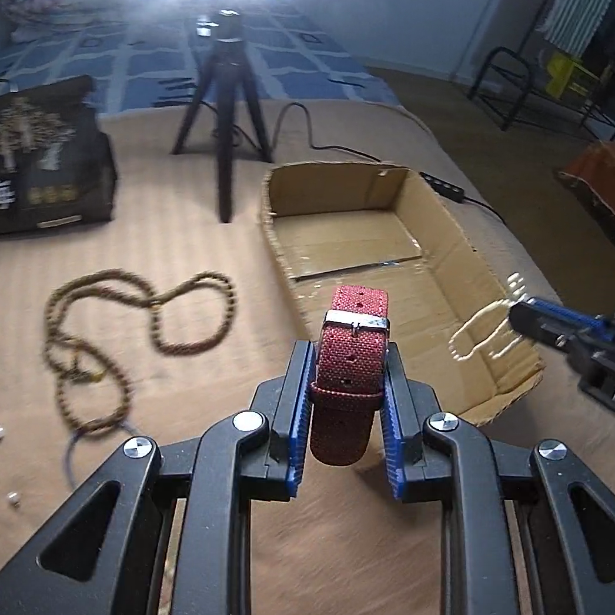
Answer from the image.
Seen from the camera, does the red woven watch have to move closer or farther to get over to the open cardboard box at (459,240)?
farther

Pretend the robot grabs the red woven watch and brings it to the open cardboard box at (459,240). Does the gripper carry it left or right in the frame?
right

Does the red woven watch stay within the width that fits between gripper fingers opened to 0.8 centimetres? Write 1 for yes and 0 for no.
0

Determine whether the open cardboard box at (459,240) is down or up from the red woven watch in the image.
up

